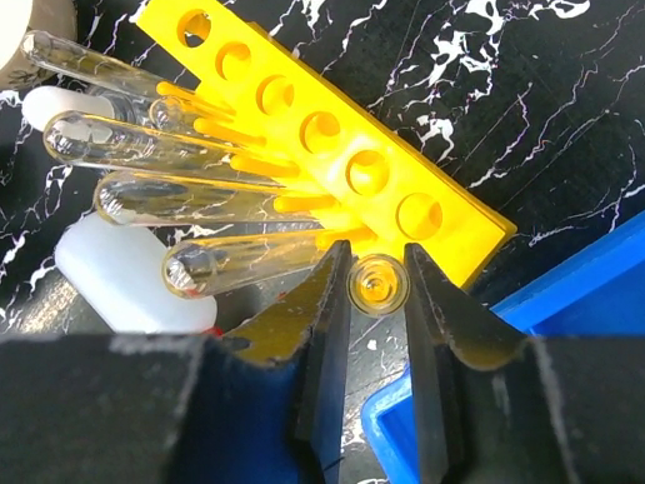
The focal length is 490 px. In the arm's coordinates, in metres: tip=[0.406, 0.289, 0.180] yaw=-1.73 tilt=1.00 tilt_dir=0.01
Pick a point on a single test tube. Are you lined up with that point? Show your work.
Single test tube: pixel (378, 287)
Where the gripper would land, going straight down: (376, 252)
Error right in the image: about 0.005 m
Error up in the image: about -0.008 m
Image right, in the arm's axes = (cos(yaw), sin(yaw)) = (cos(-1.73), sin(-1.73)) = (-0.159, -0.987)
Image up, in the arm's axes = (-sin(yaw), cos(yaw)) = (0.987, -0.159)
Move = error right * image right + error up * image up = 0.005 * (-0.159, -0.987) + (-0.008) * (0.987, -0.159) = (-0.009, -0.004) m
New position = tip + move = (0.406, 0.289) + (-0.009, -0.004) = (0.397, 0.285) m
Length of the move = sqrt((-0.009)^2 + (-0.004)^2) = 0.010 m
Lined up (within 0.02 m)? 0.010 < 0.02, so yes
